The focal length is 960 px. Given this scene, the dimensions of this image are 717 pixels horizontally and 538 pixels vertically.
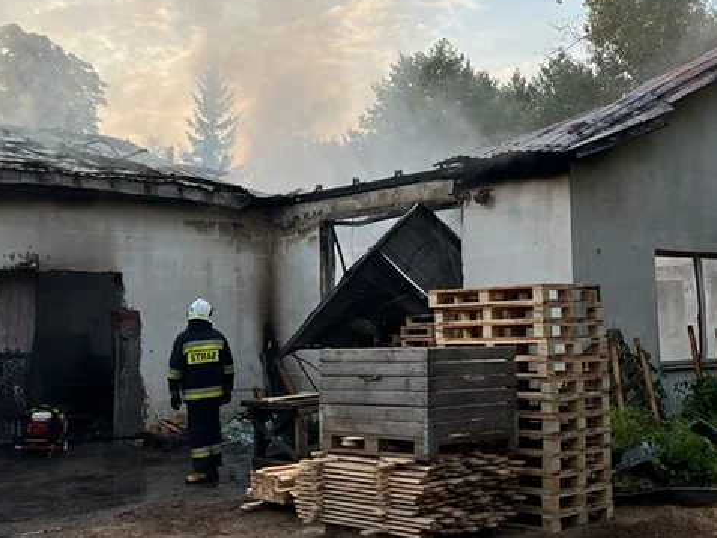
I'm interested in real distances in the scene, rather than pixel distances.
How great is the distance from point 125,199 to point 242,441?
365cm

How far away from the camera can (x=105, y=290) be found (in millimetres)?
15573

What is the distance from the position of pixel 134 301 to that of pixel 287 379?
2565mm

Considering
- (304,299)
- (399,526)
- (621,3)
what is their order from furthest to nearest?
(621,3)
(304,299)
(399,526)

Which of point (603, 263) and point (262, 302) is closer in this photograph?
point (603, 263)

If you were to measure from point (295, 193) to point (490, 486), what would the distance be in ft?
25.9

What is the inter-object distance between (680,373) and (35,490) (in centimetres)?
748

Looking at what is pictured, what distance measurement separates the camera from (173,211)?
1402 cm

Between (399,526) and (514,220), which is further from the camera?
(514,220)

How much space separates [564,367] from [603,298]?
337cm

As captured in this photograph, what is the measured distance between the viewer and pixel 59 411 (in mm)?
12893

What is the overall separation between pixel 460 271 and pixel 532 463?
14.3ft

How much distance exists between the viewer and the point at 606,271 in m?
11.0

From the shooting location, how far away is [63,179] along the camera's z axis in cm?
1254

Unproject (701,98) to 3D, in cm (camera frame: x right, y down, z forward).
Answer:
(453, -225, 1237)

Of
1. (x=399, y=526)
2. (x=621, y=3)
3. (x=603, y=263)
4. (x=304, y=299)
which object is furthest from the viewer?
(x=621, y=3)

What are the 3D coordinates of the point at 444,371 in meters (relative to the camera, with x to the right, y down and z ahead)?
(0.65, 0.76, 7.25)

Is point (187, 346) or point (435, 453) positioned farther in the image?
point (187, 346)

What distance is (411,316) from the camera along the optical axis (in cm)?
1138

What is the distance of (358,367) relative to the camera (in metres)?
7.71

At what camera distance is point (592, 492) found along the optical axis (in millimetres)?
7836

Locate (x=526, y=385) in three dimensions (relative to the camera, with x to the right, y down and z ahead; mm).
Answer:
(1379, 945, 7871)

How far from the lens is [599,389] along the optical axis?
7.99 metres
